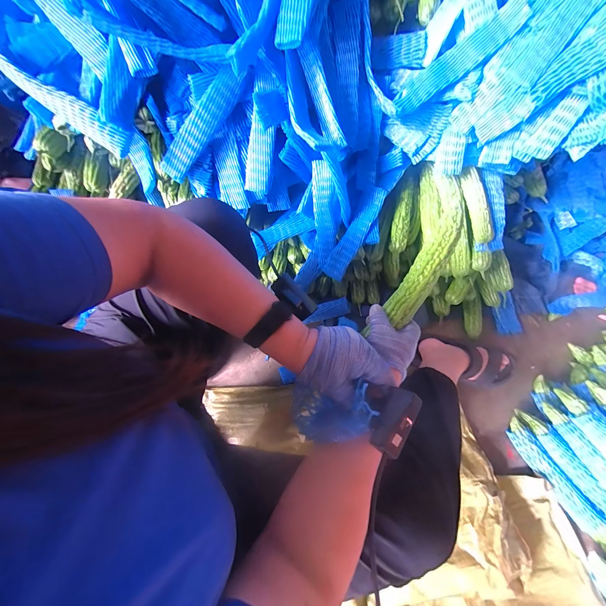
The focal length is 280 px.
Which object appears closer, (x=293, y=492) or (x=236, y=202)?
(x=293, y=492)

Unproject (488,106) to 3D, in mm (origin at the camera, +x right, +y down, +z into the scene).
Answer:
(360, -381, 539)

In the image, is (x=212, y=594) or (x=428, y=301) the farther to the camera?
(x=428, y=301)

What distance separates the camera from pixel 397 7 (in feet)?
1.92

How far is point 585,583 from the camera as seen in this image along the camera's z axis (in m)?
0.61

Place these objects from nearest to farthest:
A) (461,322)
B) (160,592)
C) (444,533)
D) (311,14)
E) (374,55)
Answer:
(160,592), (444,533), (311,14), (374,55), (461,322)

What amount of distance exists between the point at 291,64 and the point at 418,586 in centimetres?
104.7

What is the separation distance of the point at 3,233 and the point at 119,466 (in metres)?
0.19

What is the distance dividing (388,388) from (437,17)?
0.73 metres

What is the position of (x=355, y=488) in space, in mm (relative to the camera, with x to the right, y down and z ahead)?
(60, 211, 316)

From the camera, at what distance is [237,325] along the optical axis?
0.32 metres

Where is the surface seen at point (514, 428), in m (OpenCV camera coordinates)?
(0.532, 0.316, 0.699)

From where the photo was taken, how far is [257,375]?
0.78 m

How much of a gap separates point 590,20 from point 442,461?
2.523ft

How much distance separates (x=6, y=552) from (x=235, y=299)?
0.741 ft

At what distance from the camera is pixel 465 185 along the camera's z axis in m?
0.66

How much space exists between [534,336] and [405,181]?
595mm

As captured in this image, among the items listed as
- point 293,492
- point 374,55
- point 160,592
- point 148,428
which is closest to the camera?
point 160,592

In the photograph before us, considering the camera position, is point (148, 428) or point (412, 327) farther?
point (412, 327)

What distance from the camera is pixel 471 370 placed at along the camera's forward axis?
68.8 cm

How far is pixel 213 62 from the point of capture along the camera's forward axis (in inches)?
19.50

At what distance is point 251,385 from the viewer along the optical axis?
29.71 inches

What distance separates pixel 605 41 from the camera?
0.46 meters
